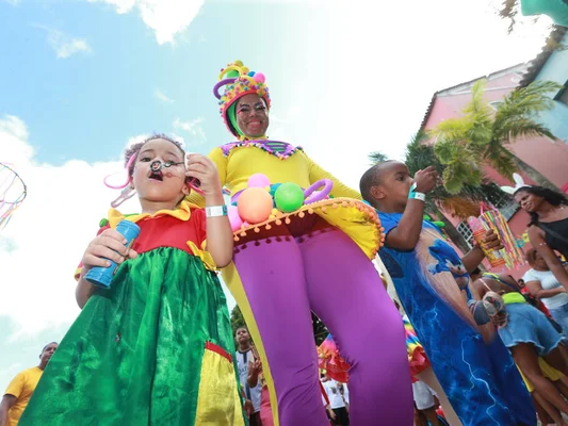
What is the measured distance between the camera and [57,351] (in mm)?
1093

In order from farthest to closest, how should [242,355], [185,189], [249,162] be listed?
[242,355], [249,162], [185,189]

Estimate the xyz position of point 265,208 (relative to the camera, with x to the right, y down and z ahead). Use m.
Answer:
(-0.08, -0.02, 1.64)

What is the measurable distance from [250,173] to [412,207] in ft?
3.10

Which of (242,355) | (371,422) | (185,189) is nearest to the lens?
(371,422)

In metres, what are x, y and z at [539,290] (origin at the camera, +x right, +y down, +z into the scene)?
(3.33, 1.01, 4.97)

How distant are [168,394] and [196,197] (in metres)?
1.12

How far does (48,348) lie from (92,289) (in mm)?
4295

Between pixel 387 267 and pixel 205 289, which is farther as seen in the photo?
pixel 387 267

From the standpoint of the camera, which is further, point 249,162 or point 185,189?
point 249,162

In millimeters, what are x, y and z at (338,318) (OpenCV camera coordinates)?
(239, 470, 1654)

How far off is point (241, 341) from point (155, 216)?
16.2 ft

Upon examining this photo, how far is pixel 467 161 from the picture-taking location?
44.8ft

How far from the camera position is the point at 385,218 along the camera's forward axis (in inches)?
93.5

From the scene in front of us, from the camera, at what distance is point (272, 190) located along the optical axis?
178 centimetres

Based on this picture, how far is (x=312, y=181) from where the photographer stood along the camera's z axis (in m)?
2.47

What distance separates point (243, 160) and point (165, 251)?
94cm

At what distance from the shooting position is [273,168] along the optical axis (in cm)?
220

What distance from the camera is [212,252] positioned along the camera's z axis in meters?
1.49

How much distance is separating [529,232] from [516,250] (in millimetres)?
259

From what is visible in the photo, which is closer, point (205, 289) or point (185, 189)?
point (205, 289)

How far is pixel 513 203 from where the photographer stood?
1542 cm

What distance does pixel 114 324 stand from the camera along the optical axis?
121cm
